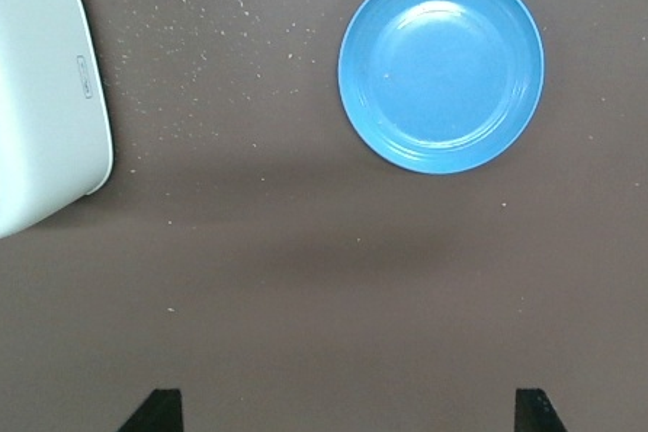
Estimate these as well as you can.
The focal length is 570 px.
The blue plate at column 442, row 50 is the destination. Which way should the toaster at column 12, row 111 be pushed: left or right?
right
which vertical way in the frame should the gripper move to stay clear of the toaster at column 12, row 111?
down
